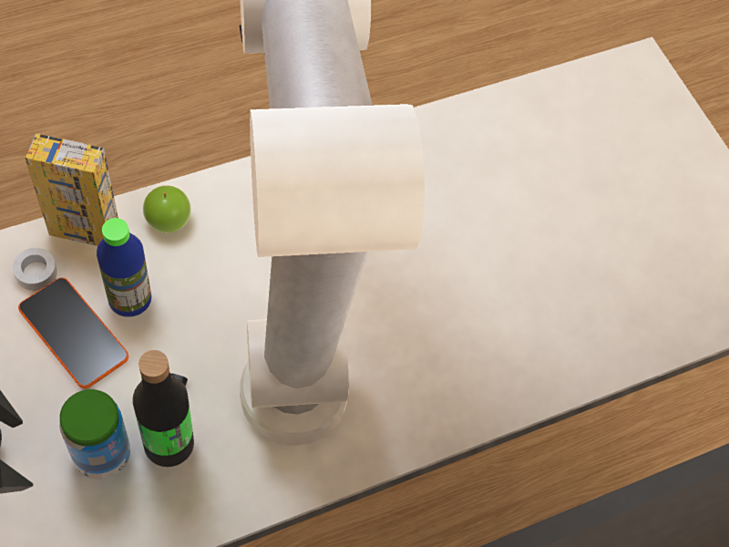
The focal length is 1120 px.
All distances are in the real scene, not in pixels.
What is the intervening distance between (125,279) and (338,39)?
0.578 metres

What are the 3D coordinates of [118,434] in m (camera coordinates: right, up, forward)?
(-0.273, -0.178, 1.246)

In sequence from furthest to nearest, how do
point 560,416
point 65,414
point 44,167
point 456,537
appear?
point 456,537, point 560,416, point 44,167, point 65,414

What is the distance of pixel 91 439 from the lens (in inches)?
48.02

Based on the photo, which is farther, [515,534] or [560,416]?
[560,416]

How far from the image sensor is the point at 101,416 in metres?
1.234

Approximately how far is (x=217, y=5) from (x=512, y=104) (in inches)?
51.34

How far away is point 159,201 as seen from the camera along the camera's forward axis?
4.752ft

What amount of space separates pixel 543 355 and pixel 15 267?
683 millimetres

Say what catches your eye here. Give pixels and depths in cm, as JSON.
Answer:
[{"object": "box", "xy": [71, 188], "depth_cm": 135.9}, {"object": "jar", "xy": [95, 434], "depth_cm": 122.3}, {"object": "phone", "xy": [73, 333], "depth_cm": 140.1}]

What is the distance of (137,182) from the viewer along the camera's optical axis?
2.476 metres

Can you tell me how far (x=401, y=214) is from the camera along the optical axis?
2.426ft

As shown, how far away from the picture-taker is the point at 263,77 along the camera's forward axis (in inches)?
104.17

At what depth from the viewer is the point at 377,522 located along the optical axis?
7.054ft

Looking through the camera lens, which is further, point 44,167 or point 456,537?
point 456,537

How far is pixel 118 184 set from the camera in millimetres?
2470

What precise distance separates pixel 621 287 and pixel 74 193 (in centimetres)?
72.1

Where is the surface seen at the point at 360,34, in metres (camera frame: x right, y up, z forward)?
(-0.004, 0.209, 0.983)
